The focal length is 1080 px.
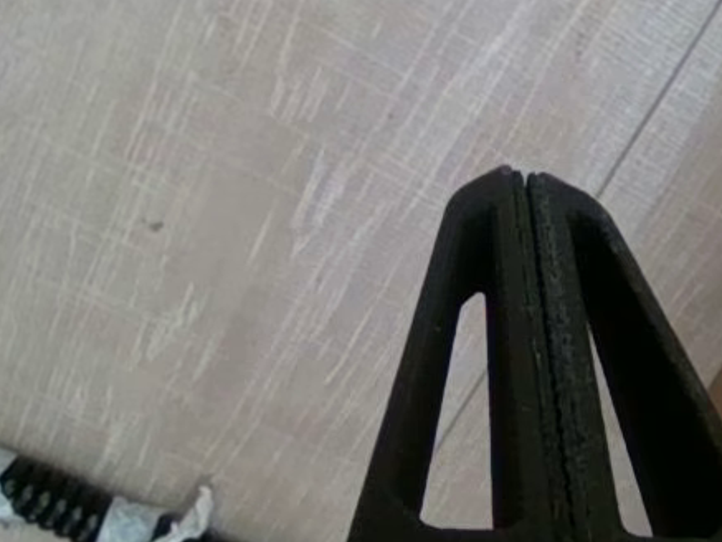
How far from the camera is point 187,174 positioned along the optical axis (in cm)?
35.8

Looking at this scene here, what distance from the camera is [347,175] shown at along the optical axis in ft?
1.181

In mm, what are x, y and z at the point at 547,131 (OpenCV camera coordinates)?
(63, -47, 357)

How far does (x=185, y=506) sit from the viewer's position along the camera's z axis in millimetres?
408

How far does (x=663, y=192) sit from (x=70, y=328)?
21.0cm

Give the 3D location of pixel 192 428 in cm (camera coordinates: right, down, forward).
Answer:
(-6.0, 5.7, 39.5)

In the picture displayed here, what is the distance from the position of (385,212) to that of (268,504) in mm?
124

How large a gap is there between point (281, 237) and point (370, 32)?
76 mm

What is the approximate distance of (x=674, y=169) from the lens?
0.364 metres

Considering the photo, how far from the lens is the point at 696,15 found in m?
0.344

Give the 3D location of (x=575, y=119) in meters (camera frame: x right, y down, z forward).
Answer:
(0.072, -0.051, 0.356)

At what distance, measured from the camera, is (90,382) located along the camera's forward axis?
38.6cm

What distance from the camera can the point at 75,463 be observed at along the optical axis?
39.8 centimetres

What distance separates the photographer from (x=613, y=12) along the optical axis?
0.342m

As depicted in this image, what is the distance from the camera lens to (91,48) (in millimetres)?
339
